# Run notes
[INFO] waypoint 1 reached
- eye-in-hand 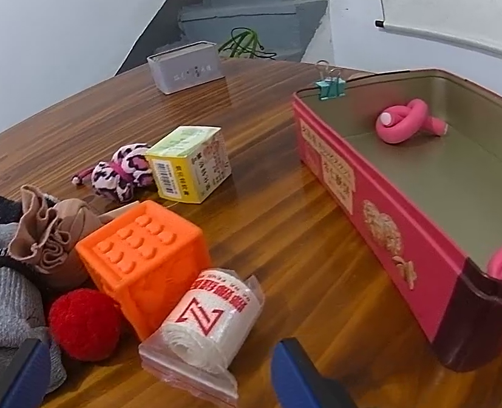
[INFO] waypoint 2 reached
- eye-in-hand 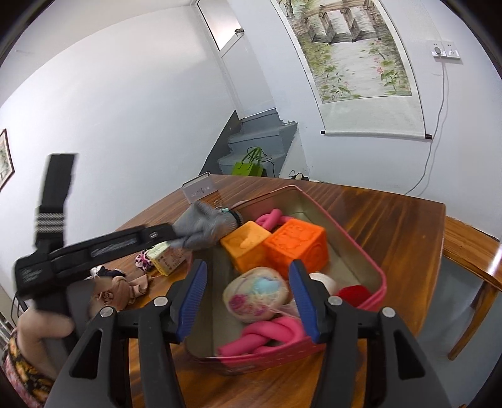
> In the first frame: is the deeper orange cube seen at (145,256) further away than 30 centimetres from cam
No
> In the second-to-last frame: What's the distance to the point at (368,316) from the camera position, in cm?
Approx. 18.7 centimetres
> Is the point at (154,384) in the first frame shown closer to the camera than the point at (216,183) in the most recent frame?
Yes
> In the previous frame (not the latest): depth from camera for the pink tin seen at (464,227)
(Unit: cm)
Approx. 22.7 centimetres
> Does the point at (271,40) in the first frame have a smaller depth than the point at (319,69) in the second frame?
No
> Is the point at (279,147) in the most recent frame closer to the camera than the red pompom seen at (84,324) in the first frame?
No
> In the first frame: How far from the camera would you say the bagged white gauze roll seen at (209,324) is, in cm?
Approx. 15.5 centimetres
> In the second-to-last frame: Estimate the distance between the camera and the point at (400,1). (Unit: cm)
Approx. 115.4 centimetres
